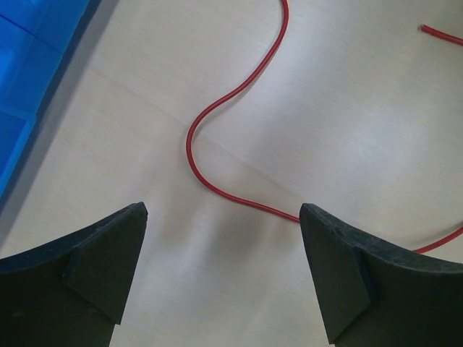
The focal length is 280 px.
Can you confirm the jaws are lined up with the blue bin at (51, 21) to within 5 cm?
no
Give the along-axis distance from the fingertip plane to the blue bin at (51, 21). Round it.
8 cm from the fingertips.
